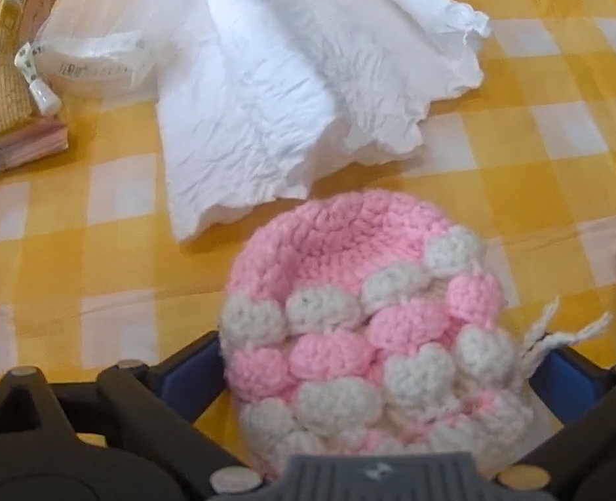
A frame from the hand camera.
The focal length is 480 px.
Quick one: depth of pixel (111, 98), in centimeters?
18.3 centimeters

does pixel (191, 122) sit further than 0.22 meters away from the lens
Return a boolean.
false

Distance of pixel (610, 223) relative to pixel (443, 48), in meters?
0.093 meters

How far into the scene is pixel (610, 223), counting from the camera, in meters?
0.150 meters

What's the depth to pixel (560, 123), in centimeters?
16.7 centimeters

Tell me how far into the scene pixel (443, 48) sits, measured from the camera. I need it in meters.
0.177 meters

